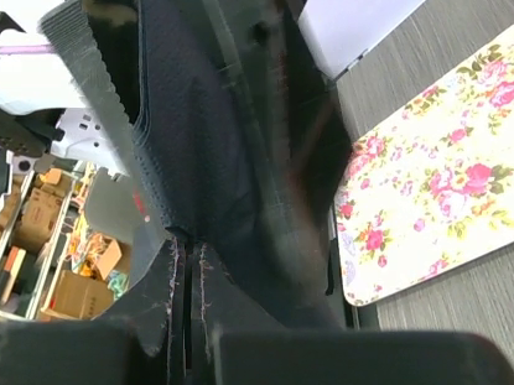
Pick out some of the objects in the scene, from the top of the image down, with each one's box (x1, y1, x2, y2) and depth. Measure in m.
- cardboard box: [38, 168, 73, 198], 4.482 m
- cardboard box: [15, 188, 62, 253], 4.150 m
- cardboard box: [94, 240, 131, 281], 2.803 m
- cardboard box: [41, 270, 114, 319], 3.137 m

